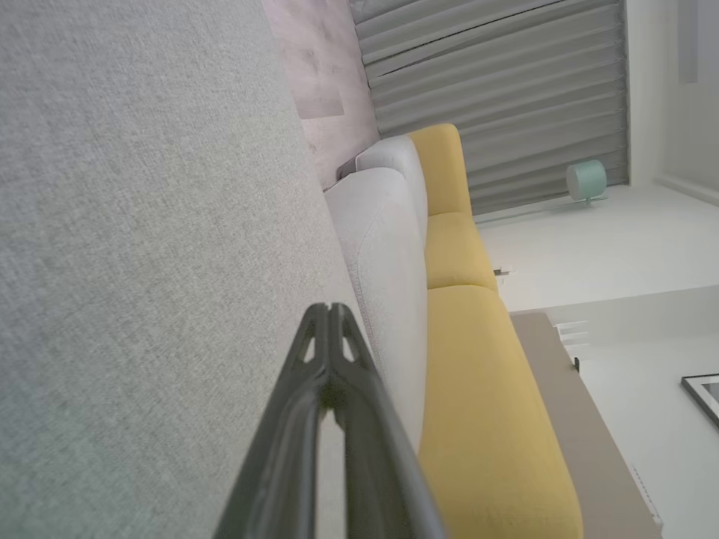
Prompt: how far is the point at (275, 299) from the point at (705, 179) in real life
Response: 3.71 m

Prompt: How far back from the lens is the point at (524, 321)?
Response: 1.90 m

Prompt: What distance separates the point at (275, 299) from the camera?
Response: 0.22 m

